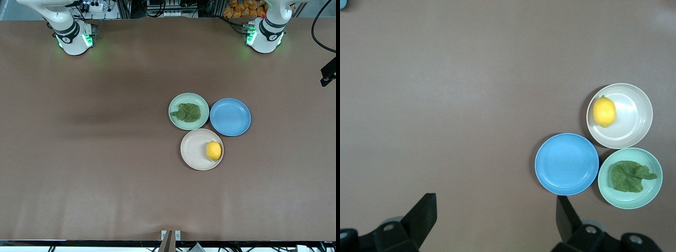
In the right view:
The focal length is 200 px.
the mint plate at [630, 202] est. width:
201 mm
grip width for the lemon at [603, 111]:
73 mm
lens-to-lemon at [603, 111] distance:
579 mm
